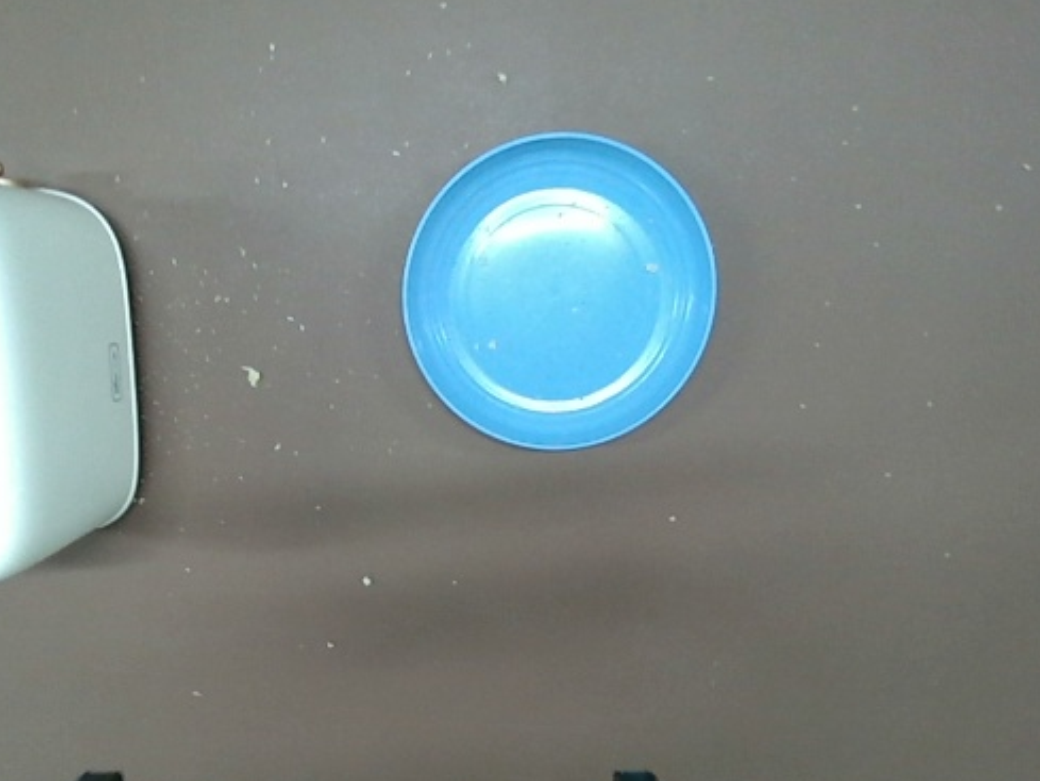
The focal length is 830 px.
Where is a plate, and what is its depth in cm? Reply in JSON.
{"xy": [560, 286], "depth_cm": 54.1}
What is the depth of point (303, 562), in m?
0.60
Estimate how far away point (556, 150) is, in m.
0.51
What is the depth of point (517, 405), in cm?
55.8
